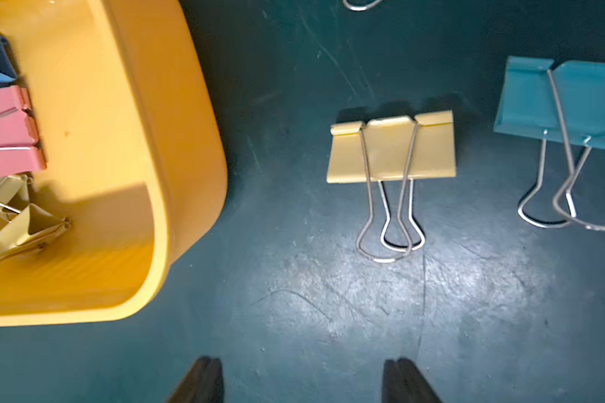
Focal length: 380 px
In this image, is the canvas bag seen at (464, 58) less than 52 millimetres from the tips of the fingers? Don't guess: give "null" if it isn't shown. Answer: null
